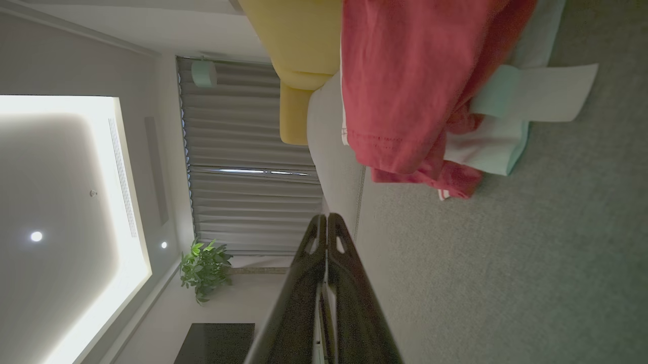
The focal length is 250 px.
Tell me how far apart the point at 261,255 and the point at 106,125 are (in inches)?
108.63

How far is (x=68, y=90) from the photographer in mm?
1945

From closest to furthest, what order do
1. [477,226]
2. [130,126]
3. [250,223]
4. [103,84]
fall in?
[477,226]
[103,84]
[130,126]
[250,223]

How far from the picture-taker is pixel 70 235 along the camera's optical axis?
1983 millimetres

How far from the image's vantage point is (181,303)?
3154 mm

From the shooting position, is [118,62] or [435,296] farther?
[118,62]

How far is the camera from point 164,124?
3.382 meters

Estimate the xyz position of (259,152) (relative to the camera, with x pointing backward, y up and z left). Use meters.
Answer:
(-3.680, 0.737, 0.956)

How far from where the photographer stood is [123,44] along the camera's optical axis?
2377 millimetres

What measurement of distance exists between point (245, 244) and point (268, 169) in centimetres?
137.5

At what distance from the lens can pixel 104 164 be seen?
233.1cm

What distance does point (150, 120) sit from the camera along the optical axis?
10.279 ft

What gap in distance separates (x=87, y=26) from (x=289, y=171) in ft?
8.395

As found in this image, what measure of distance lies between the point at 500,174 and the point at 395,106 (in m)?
0.068

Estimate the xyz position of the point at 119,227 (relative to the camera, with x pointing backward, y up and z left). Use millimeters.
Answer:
(-2564, -262, 2156)

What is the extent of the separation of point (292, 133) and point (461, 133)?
2806 mm

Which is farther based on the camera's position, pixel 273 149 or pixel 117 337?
pixel 273 149

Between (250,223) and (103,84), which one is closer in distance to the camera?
(103,84)

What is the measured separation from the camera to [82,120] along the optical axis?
2048mm

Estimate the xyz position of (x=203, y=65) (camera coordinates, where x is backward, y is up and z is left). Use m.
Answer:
(-2.774, 1.546, 1.370)

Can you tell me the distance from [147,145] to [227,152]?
3.206 feet

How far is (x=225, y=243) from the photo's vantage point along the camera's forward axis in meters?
4.139

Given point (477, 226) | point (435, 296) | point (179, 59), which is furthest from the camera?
point (179, 59)
